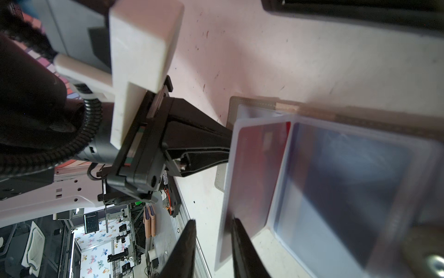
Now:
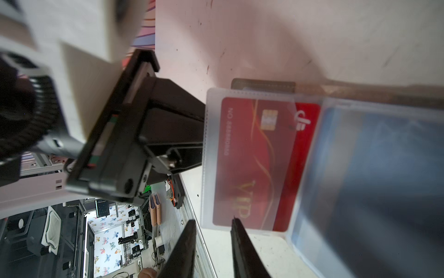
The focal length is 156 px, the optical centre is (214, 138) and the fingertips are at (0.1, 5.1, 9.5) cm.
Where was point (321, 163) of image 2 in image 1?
[291, 166]
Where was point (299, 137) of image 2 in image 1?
[275, 145]
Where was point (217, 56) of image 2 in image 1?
[212, 77]
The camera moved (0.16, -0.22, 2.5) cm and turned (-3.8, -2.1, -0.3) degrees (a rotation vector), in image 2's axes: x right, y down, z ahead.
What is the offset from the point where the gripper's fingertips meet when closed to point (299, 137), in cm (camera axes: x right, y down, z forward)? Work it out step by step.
In image 1: (275, 145)
Lens distortion: small
Without the rotation = (275, 145) rotated by (3.8, 2.1, 0.3) degrees = (282, 135)
Shift in x = 282 - 299 = -17 px
Pixels from centre = 282 - 214 = 68 px
Depth = (focal length * move right - pixels from centre * move ahead) / shift = (156 * 0.16 - 68 * 2.5) / (-17) = (24.96 - 170) / (-17) = -145.04 / (-17) = 8.5 cm
Right of the camera = (x - centre x) * depth / focal length = (299 - 214) * 8.5 / 156 = 4.6 cm
Down from the camera = (y - centre y) * depth / focal length = (137 - 138) * 8.5 / 156 = -0.1 cm
From the fingertips = (right, down, depth) - fingertips = (4.6, -0.1, 8.5) - (0.1, 5.1, 9.5) = (4.5, -5.2, -1.0) cm
Is that point where the fingertips would close? no
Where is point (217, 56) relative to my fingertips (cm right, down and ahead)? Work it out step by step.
In image 1: (212, 77)
Lens distortion: small
Without the rotation = (212, 77) rotated by (3.8, 2.1, 0.3) degrees = (218, 65)
Shift in y = 65 - 56 = 9 px, too small to triangulate
Depth ≈ 17.8 cm
Right of the camera ≈ 0.3 cm
Down from the camera ≈ -8.7 cm
From the fingertips = (right, down, depth) - fingertips = (0.3, -8.7, 17.8) - (0.1, 5.1, 9.5) = (0.2, -13.8, 8.3) cm
Is that point where the fingertips would close? no
